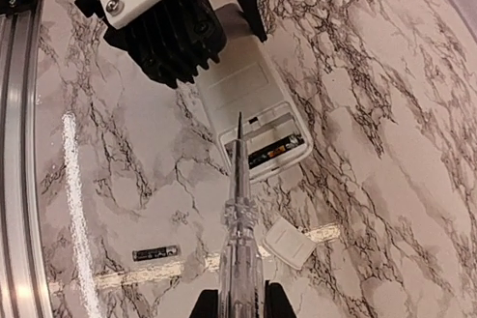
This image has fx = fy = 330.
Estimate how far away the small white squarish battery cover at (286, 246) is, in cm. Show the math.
Real size ≈ 3.3 cm
Opposite edges: (279, 257), (298, 230)
Size in pixels = √((298 − 279)² + (257 − 230)²) = 33 px
Distance = focal length × real size ÷ size in pixels = 330 × 3.3 ÷ 33 = 33.0 cm
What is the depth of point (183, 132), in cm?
34.8
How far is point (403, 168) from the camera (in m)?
0.362
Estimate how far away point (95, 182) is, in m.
0.316
